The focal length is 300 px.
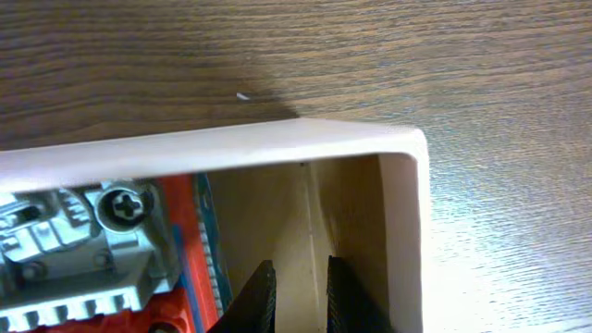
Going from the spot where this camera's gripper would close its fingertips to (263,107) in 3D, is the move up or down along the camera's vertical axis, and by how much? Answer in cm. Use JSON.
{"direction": "up", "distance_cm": 6.2}

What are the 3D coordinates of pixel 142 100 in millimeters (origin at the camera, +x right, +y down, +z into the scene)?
(-67, -29, 132)

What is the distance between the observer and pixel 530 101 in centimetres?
15.7

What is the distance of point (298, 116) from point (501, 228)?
132 millimetres

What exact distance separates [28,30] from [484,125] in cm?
21.4

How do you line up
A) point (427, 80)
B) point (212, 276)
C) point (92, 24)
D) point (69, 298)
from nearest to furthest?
point (69, 298) → point (212, 276) → point (92, 24) → point (427, 80)

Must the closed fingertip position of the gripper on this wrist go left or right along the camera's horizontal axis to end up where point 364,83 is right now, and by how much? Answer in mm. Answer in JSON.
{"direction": "right", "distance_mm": 35}

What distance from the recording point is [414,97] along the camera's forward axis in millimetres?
149

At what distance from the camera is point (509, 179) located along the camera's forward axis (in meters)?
0.163

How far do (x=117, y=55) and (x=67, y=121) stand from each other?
0.117 ft

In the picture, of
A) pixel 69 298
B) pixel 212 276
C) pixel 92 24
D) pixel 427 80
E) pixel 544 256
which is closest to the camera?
pixel 69 298

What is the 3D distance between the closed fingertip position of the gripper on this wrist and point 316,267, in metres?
0.063

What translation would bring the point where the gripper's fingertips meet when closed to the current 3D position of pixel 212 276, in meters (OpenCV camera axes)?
(-0.027, 0.003, 0.007)

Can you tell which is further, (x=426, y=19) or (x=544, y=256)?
(x=544, y=256)

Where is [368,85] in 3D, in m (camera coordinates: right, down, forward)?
(0.036, -0.038, 0.145)

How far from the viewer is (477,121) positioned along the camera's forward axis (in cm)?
15.5

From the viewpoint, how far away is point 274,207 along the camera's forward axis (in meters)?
0.147

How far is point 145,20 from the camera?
12.7cm

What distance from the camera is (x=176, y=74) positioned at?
0.132 m

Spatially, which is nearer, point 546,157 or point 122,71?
point 122,71

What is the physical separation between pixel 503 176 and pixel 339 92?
10.3cm

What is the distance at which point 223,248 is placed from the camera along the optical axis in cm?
14.6

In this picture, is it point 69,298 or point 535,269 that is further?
point 535,269

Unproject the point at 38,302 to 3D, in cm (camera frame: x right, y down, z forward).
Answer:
(-6.9, 3.7, 8.0)

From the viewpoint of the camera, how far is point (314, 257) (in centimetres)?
15.3

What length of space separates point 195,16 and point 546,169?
0.198 metres

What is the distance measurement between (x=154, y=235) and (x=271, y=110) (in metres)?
0.075
